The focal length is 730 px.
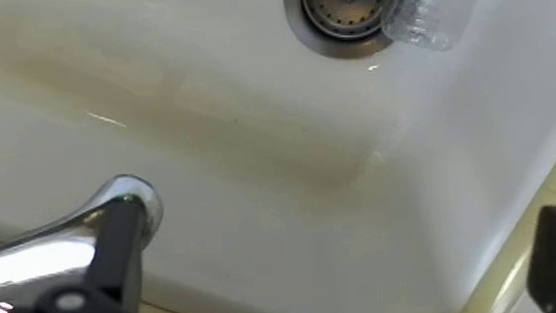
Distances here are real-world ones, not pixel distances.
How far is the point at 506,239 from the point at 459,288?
5.3cm

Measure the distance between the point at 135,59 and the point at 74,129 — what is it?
85mm

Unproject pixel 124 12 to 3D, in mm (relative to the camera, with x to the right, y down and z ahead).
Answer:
(-133, -125, 622)

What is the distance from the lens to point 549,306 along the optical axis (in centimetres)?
15.9

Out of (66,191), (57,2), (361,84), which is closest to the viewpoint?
(66,191)

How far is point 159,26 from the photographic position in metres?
0.629

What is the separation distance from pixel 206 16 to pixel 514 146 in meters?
0.269

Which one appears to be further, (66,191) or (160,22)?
(160,22)

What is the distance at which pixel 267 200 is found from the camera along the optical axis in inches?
26.54

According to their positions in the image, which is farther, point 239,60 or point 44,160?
point 239,60

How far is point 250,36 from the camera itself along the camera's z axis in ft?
2.087

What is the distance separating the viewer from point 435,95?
64.3 cm

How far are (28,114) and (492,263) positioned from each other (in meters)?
0.403

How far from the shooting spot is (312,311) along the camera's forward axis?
1.907ft

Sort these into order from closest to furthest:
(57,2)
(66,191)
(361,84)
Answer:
(66,191) < (57,2) < (361,84)

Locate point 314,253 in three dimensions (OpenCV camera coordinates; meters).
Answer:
(0.031, 0.084, 0.641)

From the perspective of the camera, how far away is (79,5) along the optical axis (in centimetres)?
61.7

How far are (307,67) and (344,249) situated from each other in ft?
0.535

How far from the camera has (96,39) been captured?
63.0cm

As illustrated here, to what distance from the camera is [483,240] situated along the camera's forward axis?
0.551 meters

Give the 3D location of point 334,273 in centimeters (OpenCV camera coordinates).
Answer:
(4.6, 9.8, 62.2)

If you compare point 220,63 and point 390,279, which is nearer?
point 390,279
